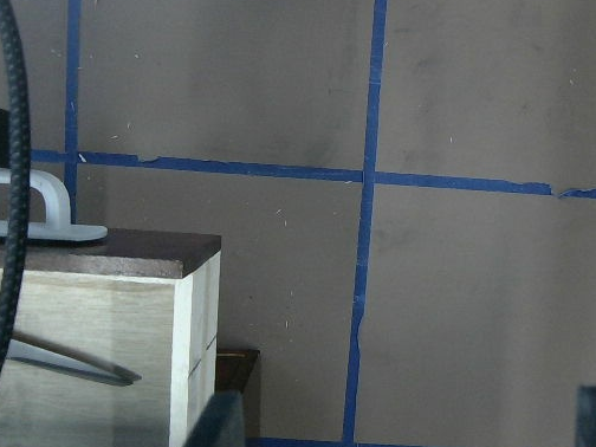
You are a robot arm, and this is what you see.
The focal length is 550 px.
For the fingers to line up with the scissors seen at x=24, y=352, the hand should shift 22 cm left.
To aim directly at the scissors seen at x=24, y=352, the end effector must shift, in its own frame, down.
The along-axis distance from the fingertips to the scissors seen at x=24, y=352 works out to 16 cm.
